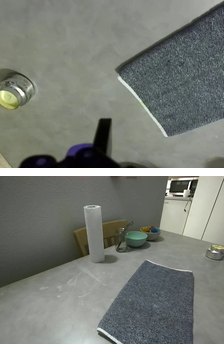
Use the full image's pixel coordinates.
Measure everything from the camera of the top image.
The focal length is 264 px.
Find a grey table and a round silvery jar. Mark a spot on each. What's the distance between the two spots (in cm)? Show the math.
Grey table: pixel (68, 22), depth ≈ 55.8 cm
Round silvery jar: pixel (21, 87), depth ≈ 62.3 cm
Difference across the image ≈ 18.6 cm
Depth difference = 62.3 - 55.8 = 6.5 cm
Total distance = sqrt(difference across the image^2 + depth difference^2) = sqrt(18.6^2 + 6.5^2) = 19.7 cm
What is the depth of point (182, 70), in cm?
58.5
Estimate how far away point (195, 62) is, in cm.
56.7
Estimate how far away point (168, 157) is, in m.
0.770
